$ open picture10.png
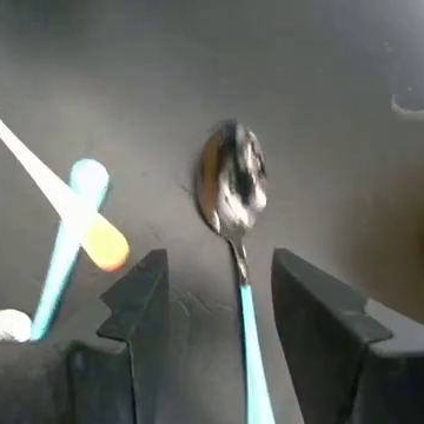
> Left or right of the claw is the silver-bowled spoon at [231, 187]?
right
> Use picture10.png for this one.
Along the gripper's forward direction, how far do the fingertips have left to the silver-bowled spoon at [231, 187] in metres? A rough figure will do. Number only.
0.08
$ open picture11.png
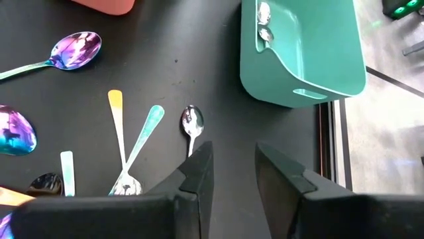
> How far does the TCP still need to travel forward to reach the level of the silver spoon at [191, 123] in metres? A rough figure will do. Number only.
0.21
